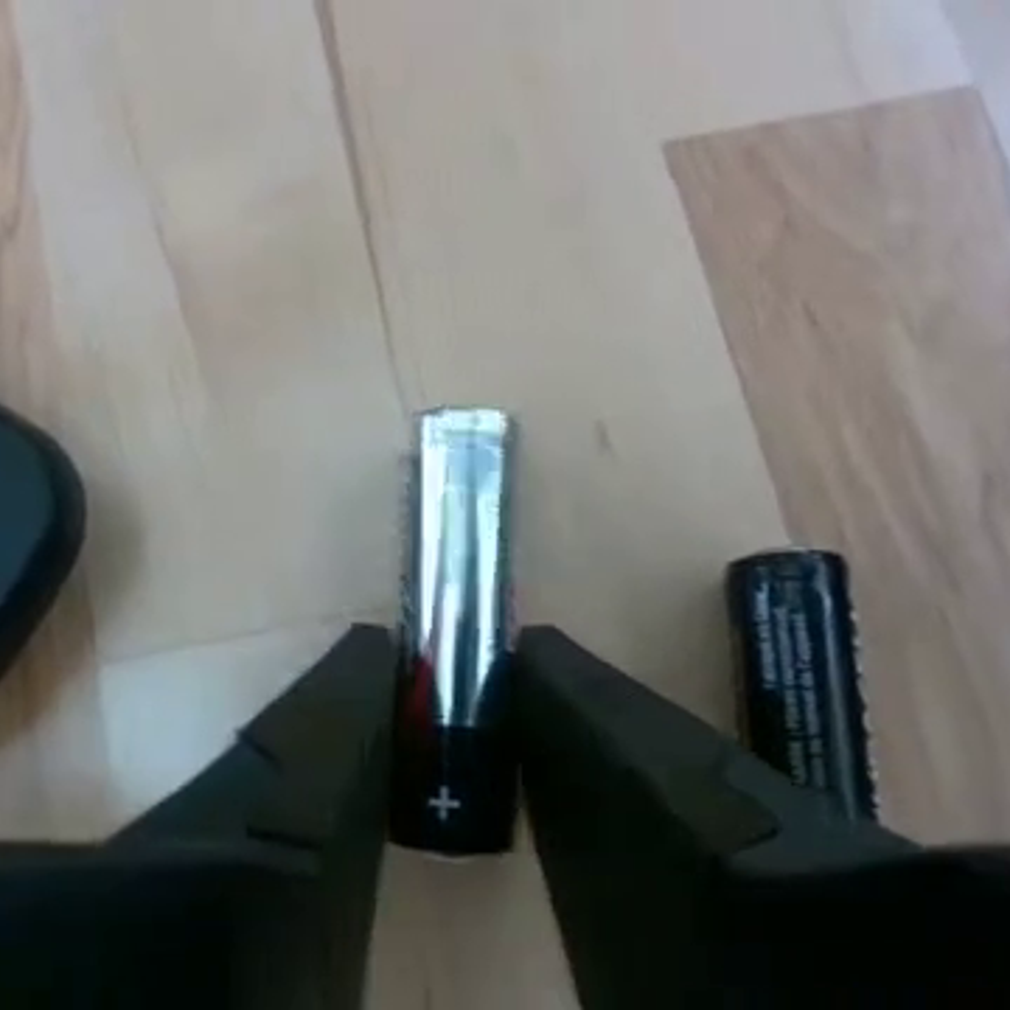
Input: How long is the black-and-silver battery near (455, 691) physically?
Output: 1.8 inches.
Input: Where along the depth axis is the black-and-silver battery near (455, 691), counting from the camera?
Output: 3.6 inches.
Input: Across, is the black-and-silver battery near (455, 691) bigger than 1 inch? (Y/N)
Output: N.
